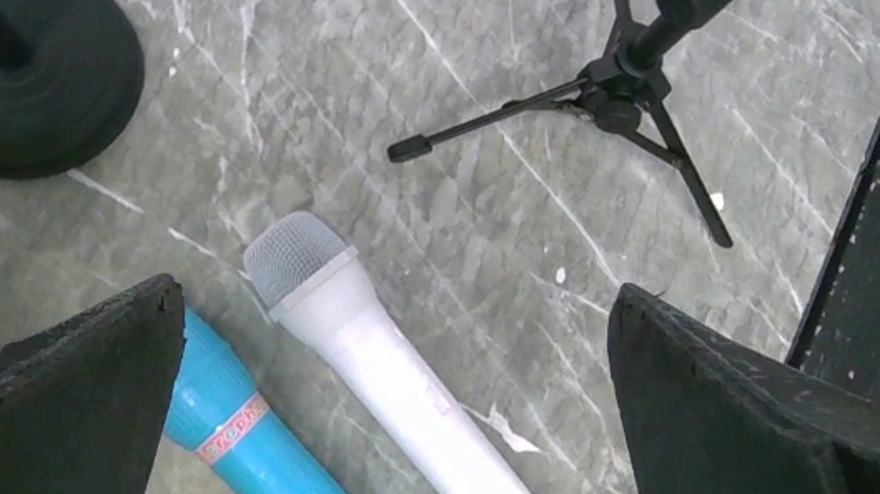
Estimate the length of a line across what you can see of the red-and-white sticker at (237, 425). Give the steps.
Real size ≈ 3.4 cm
Endpoints: (204, 459), (264, 399)
Size in the image = √((264 - 204)² + (459 - 399)²) = 85 px
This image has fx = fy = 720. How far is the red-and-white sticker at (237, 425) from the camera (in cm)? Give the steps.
Depth = focal length × real size / size in the image = 720 × 3.4 / 85 = 28.8 cm
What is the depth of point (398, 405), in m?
0.320
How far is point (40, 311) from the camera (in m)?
0.330
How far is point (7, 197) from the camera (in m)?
0.339
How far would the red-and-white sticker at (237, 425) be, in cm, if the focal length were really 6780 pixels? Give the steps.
Depth = focal length × real size / size in the image = 6780 × 3.4 / 85 = 271.2 cm
